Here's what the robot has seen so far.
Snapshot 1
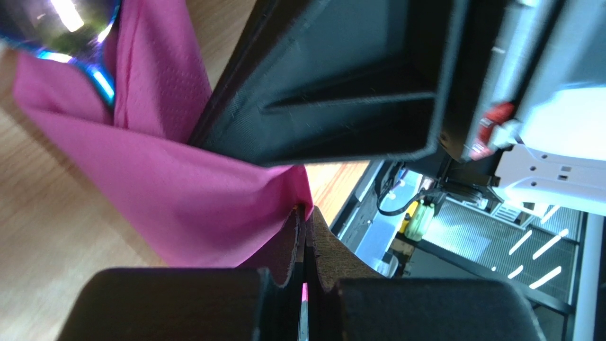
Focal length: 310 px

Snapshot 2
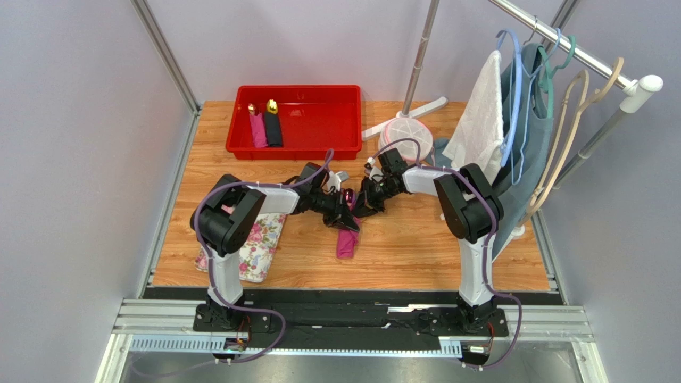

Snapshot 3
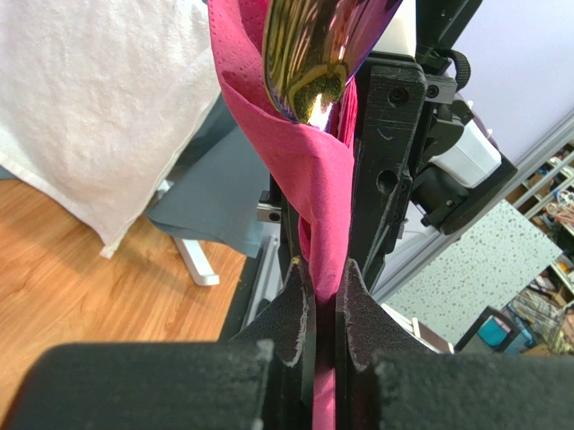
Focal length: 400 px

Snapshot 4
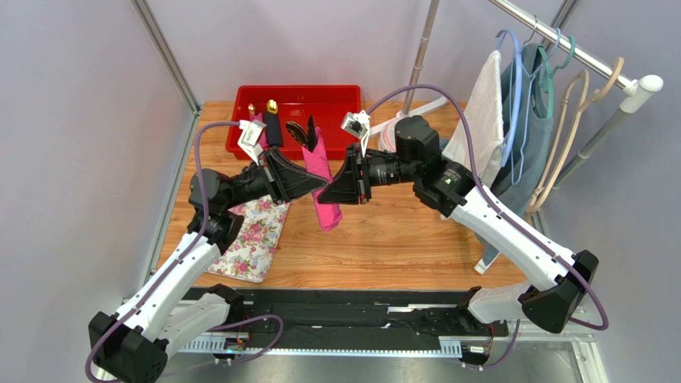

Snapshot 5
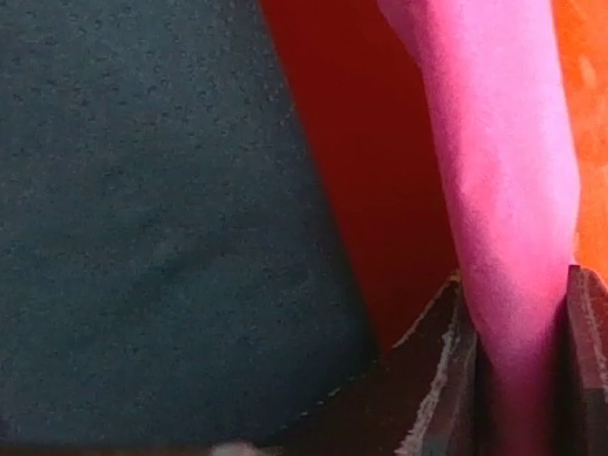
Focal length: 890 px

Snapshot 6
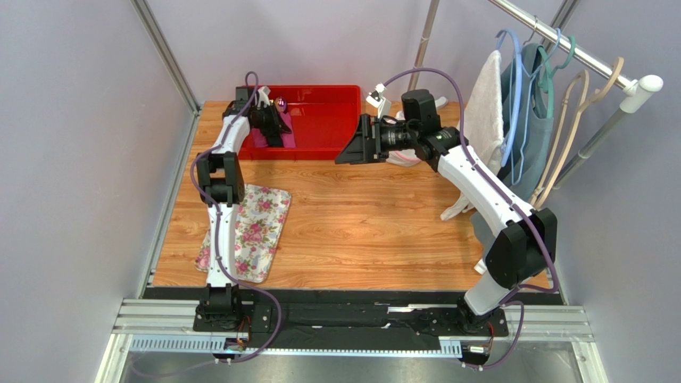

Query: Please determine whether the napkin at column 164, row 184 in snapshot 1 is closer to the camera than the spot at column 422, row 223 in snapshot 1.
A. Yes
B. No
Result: A. Yes
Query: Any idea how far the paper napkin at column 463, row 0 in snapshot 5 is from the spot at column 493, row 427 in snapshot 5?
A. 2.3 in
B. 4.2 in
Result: A. 2.3 in
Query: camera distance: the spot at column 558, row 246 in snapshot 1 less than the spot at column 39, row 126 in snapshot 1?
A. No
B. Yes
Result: A. No
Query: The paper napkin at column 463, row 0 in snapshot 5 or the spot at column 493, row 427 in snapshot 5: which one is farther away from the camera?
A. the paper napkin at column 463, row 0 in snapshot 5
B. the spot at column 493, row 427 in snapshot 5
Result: B. the spot at column 493, row 427 in snapshot 5
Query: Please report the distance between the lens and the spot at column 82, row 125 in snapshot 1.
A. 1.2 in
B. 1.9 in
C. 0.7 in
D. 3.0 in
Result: D. 3.0 in
